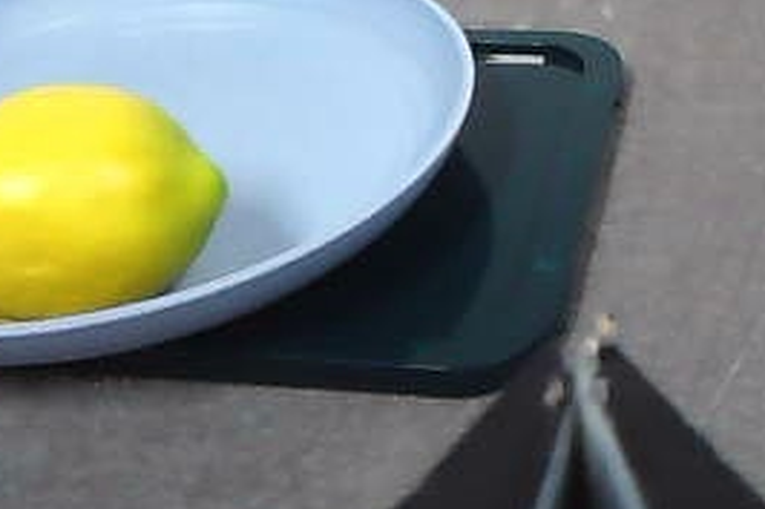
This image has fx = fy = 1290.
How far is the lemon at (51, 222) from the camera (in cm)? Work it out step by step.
Physical size ≈ 5.4 cm
Edge pixels: (30, 91), (67, 312)
Size in the image = √((67 - 30)² + (312 - 91)²) = 224 px
Distance = focal length · physical size / size in the image = 1290 · 5.4 / 224 = 31.1 cm
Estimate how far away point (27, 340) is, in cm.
27.8
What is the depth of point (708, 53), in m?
0.431
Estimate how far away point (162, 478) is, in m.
0.284
